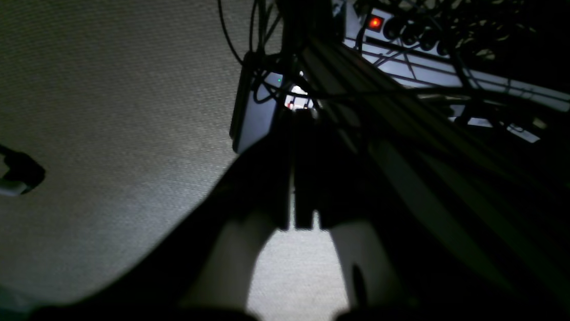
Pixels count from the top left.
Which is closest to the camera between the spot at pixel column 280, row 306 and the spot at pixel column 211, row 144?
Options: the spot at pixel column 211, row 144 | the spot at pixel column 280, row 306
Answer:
the spot at pixel column 211, row 144
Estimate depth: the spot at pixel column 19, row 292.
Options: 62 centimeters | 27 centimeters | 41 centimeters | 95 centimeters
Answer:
95 centimeters
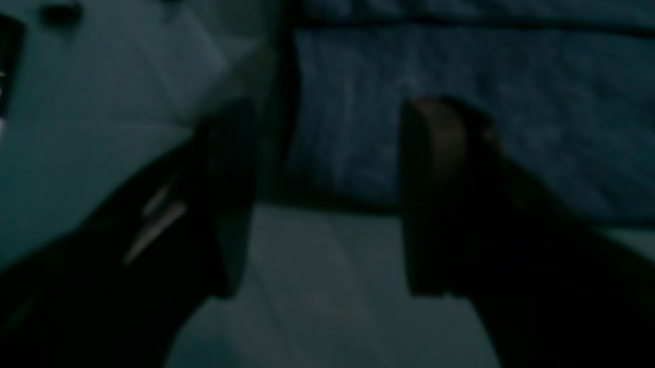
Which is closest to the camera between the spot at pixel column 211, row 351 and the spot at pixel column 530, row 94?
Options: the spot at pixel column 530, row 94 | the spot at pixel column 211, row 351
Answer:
the spot at pixel column 211, row 351
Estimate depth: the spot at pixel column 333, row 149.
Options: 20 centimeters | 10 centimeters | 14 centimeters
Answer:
20 centimeters
